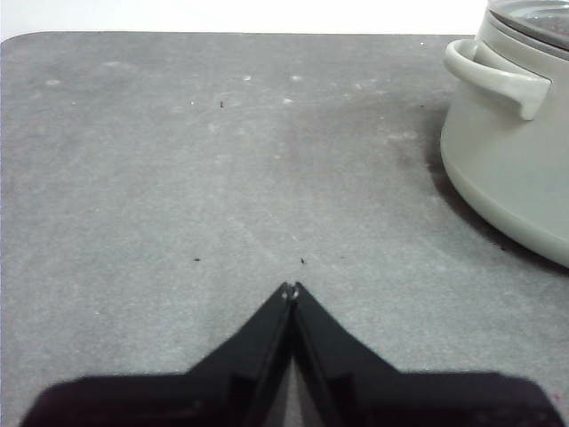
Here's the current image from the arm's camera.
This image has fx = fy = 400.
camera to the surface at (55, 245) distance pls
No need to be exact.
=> Looks like 28 centimeters.
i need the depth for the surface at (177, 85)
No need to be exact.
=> Around 50 centimeters.
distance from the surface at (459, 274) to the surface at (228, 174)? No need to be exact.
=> 20 centimeters
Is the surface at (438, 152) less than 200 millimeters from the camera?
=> no
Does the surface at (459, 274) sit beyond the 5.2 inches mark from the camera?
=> yes
